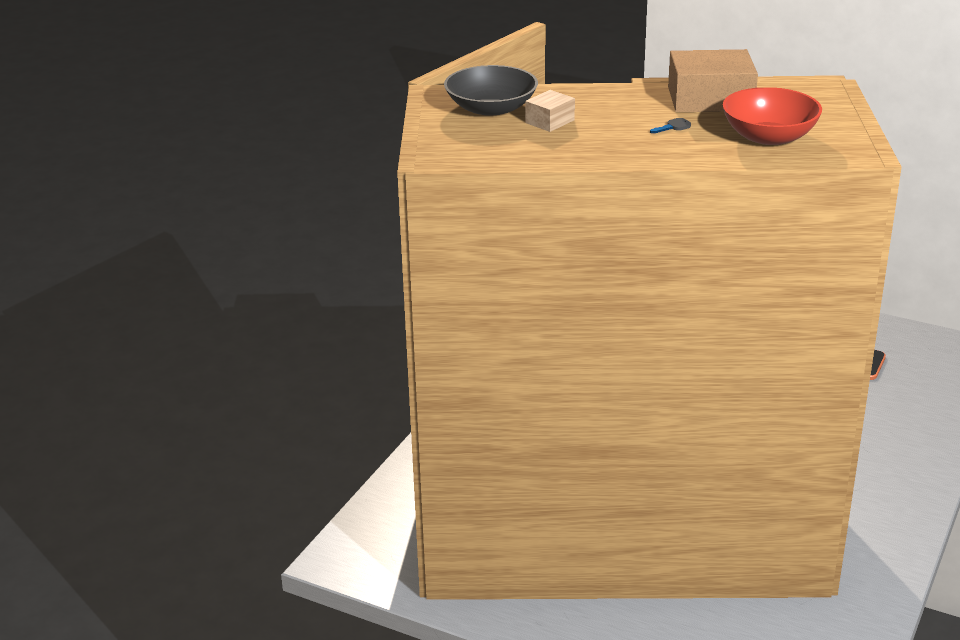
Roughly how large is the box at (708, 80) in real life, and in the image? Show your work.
Physical size ~ 9.3 cm
Edges: (668, 81), (756, 80)
Size in pixels = sqrt((756 - 668)**2 + (81 - 80)**2) = 88 px
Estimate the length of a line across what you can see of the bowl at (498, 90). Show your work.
Physical size ~ 9.6 cm
Edges: (446, 90), (534, 90)
Size in pixels = 534 - 446 = 88 px
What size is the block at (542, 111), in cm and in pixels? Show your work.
Physical size ~ 5.2 cm
Edges: (525, 111), (574, 111)
Size in pixels = 574 - 525 = 49 px
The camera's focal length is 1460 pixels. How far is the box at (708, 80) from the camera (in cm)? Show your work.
Depth = focal length * physical size / size in pixels = 1460 * 9.3 / 88 = 154.3 cm
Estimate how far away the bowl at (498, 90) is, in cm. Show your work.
Depth = focal length * physical size / size in pixels = 1460 * 9.6 / 88 = 159.3 cm
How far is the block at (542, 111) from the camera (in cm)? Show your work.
Depth = focal length * physical size / size in pixels = 1460 * 5.2 / 49 = 154.9 cm
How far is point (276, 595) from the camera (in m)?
2.968
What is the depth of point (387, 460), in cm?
198.6
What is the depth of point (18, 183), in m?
4.596
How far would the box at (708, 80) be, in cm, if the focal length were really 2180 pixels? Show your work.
Depth = focal length * physical size / size in pixels = 2180 * 9.3 / 88 = 230.4 cm
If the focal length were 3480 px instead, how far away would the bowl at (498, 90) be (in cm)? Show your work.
Depth = focal length * physical size / size in pixels = 3480 * 9.6 / 88 = 379.6 cm
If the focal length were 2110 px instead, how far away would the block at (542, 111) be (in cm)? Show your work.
Depth = focal length * physical size / size in pixels = 2110 * 5.2 / 49 = 223.9 cm
